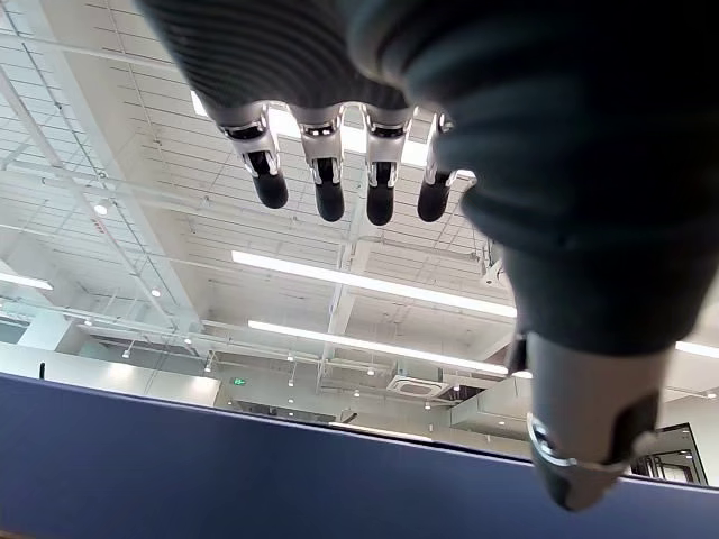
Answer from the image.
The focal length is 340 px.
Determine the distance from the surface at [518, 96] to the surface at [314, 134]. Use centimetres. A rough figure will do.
Approximately 10 cm
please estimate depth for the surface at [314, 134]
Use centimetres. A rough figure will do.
Approximately 13 cm
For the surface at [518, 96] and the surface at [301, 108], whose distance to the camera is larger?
The surface at [301, 108]
